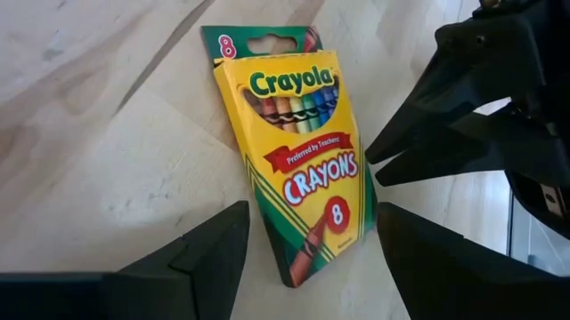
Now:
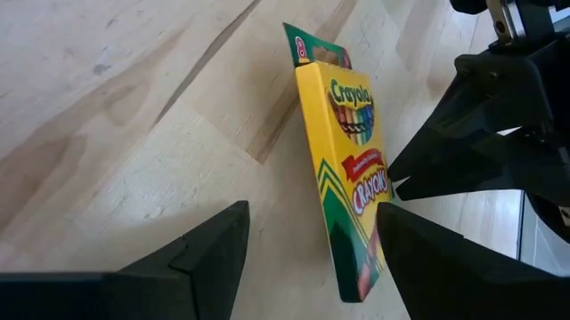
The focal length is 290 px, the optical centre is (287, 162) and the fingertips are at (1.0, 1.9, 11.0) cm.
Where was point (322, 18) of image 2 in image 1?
[297, 2]
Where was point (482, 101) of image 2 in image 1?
[466, 73]
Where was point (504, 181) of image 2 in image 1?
[493, 160]
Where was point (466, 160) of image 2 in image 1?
[448, 142]
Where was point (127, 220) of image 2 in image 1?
[90, 213]
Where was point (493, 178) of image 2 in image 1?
[480, 157]
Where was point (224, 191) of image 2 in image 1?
[197, 181]
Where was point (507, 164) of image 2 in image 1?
[494, 141]
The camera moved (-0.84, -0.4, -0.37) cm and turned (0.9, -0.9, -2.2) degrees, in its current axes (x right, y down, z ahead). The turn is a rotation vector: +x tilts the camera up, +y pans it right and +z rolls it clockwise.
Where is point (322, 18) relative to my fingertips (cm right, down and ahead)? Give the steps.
Same point in image 1: (297, 2)
Lens distortion: small
Without the rotation = (297, 2) rotated by (-0.9, 0.9, 2.2) degrees = (307, 8)
Parallax in x = 307 - 322 = -15 px
Pixels from centre = 307 - 287 = 20 px
Depth = (focal length * move right - pixels from centre * move ahead) / parallax = (290 * (-0.84) - 20 * (-0.37)) / (-15) = (-243.6 - (-7.4)) / (-15) = -236.2 / (-15) = 15.7 cm
Right of the camera = (x - centre x) * depth / focal length = (322 - 287) * 15.7 / 290 = 1.9 cm
Down from the camera = (y - centre y) * depth / focal length = (18 - 162) * 15.7 / 290 = -7.8 cm
Offset = (right, down, depth) - fingertips = (1.9, -7.8, 15.7) - (1.0, 1.9, 11.0) = (0.9, -9.7, 4.7) cm
Between the fingers? no
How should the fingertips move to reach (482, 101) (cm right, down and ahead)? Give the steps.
Same point in image 1: (466, 73)
Lens distortion: small, but the point shifts too little to triangulate reliably
Estimated depth ~ 13.2 cm
Right of the camera = (x - centre x) * depth / focal length = (482 - 287) * 13.2 / 290 = 8.9 cm
Down from the camera = (y - centre y) * depth / focal length = (101 - 162) * 13.2 / 290 = -2.8 cm
Offset = (right, down, depth) - fingertips = (8.9, -2.8, 13.2) - (1.0, 1.9, 11.0) = (7.9, -4.7, 2.2) cm
Between the fingers? no
